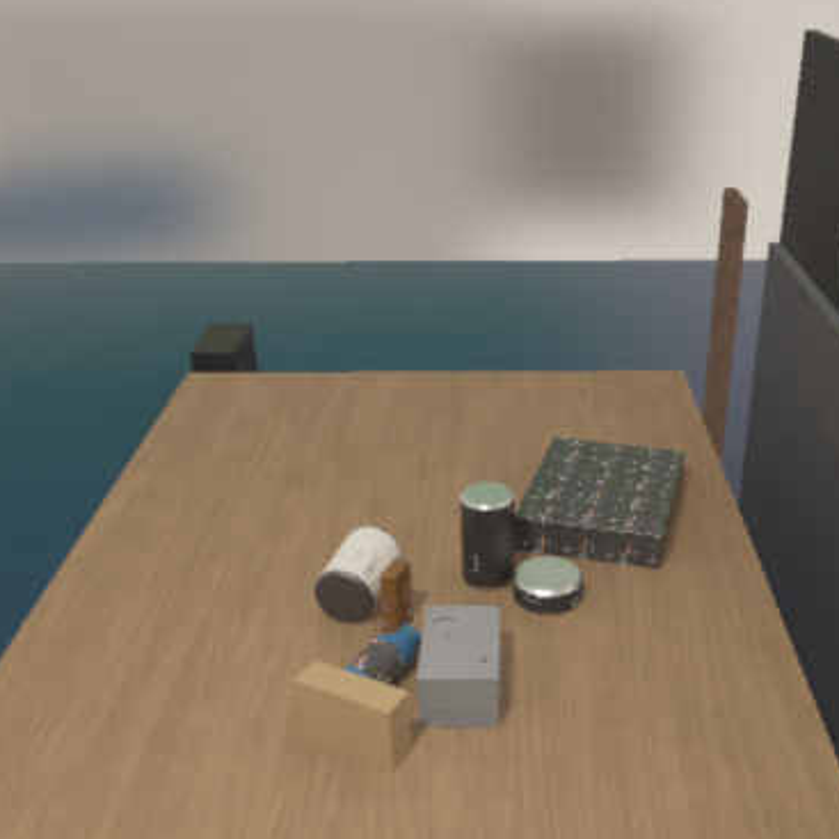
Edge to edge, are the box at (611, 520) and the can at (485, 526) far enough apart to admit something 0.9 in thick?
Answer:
yes
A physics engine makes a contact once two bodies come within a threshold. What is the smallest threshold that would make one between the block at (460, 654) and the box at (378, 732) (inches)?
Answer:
1.3 in
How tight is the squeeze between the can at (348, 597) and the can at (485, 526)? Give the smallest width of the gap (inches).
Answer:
3.0 in
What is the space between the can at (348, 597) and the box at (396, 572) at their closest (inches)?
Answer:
0.7 in
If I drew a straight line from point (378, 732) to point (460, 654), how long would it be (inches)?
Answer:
5.0 in
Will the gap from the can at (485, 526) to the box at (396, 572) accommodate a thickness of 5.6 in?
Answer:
no
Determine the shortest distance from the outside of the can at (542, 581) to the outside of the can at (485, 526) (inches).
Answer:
0.4 in
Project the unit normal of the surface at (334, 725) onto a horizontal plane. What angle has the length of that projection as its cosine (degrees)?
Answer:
0 deg
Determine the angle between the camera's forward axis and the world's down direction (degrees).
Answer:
65 deg
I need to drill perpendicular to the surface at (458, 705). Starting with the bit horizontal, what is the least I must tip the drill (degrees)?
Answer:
0 deg
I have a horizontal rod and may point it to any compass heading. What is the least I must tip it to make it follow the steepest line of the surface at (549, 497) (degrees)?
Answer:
0 deg
